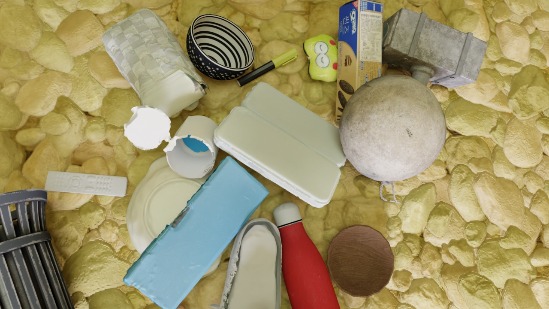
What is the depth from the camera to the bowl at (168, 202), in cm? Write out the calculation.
Opposite edges: (198, 178), (140, 254)
Actual span parallel to the image plane ≈ 15.5 cm
Apparent span = √((198 − 140)² + (254 − 178)²) = 96 px
Focal length ≈ 390 px
Distance = focal length × actual span ÷ apparent span = 390 × 15.5 ÷ 96 = 63.0 cm
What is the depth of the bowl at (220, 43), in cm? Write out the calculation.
Opposite edges: (186, 47), (253, 47)
Actual span parallel to the image plane ≈ 11.8 cm
Apparent span = 253 − 186 = 67 px
Distance = focal length × actual span ÷ apparent span = 390 × 11.8 ÷ 67 = 68.7 cm
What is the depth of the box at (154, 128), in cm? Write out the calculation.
Opposite edges: (124, 134), (218, 151)
Actual span parallel to the image plane ≈ 15.1 cm
Apparent span = √((218 − 124)² + (151 − 134)²) = 96 px
Distance = focal length × actual span ÷ apparent span = 390 × 15.1 ÷ 96 = 61.3 cm
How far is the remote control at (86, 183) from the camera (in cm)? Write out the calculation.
Opposite edges: (46, 180), (127, 187)
Actual span parallel to the image plane ≈ 13.7 cm
Apparent span = √((127 − 46)² + (187 − 180)²) = 81 px
Distance = focal length × actual span ÷ apparent span = 390 × 13.7 ÷ 81 = 66.0 cm
